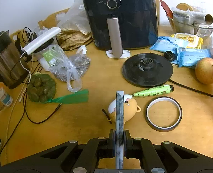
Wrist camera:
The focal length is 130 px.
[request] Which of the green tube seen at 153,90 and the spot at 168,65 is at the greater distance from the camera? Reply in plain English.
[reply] The spot at 168,65 lies farther out.
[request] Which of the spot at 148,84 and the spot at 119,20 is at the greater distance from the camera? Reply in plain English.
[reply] The spot at 119,20 lies farther out.
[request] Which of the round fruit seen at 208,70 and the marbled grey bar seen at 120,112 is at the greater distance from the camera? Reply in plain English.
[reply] The round fruit lies farther out.
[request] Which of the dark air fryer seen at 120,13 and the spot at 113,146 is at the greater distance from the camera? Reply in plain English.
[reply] The dark air fryer seen at 120,13 lies farther out.
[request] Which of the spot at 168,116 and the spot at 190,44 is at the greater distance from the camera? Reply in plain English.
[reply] The spot at 190,44 lies farther out.
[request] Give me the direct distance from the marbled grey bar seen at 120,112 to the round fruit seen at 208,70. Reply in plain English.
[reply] Approximately 242 millimetres.
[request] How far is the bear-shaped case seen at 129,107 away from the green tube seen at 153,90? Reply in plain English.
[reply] roughly 68 millimetres
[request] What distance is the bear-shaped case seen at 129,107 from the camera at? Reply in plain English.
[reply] Somewhere near 237 millimetres.
